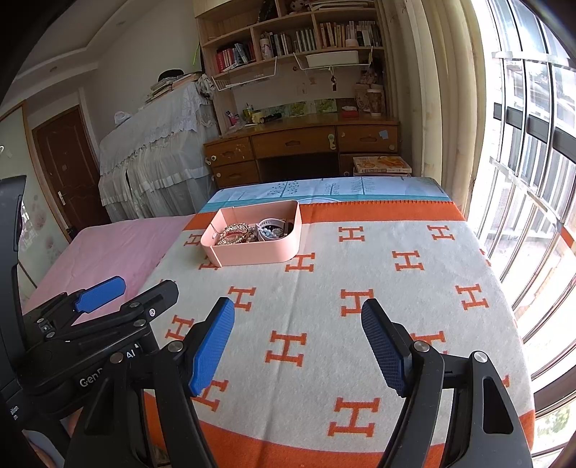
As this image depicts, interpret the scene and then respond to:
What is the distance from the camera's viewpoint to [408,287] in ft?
0.93

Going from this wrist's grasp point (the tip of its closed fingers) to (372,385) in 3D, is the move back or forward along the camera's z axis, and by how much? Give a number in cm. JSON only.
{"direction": "forward", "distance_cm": 6.8}

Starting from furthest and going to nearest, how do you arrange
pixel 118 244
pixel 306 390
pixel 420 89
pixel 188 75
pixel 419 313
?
pixel 188 75 > pixel 118 244 > pixel 420 89 > pixel 419 313 > pixel 306 390

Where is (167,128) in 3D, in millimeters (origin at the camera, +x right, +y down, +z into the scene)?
(-940, -863, 1222)

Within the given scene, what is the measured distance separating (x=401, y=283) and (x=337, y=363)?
0.15m

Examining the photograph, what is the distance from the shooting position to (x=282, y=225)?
1.400ft

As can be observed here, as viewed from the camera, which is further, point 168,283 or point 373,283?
point 373,283

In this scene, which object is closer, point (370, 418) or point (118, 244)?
point (370, 418)

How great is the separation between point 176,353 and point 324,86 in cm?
176.5

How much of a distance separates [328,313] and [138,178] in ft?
6.03

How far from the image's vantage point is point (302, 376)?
22.1cm

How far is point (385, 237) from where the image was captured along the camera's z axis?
0.38 metres

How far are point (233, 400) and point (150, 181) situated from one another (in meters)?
1.74

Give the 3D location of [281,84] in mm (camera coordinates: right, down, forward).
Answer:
(-124, -1249, 1346)

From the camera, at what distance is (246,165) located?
1.30 m

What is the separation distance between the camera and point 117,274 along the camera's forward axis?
2.147 ft

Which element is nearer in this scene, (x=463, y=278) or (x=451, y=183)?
(x=463, y=278)

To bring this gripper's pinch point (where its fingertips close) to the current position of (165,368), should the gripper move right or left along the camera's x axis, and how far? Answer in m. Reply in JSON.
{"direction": "left", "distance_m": 0.049}

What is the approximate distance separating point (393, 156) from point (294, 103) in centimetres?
90.5

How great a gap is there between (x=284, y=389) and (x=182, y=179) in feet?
4.96

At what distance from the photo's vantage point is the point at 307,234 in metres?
0.42

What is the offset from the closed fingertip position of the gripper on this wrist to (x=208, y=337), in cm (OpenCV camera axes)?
(-3.8, 0.1, -4.8)

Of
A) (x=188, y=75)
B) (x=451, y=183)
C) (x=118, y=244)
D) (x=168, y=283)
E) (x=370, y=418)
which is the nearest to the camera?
(x=168, y=283)

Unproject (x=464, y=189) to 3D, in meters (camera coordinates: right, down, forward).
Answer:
(0.433, -0.152, 0.441)

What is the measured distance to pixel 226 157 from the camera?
1.28 m

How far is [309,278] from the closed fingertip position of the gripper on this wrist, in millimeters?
206

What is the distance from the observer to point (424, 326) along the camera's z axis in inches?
9.20
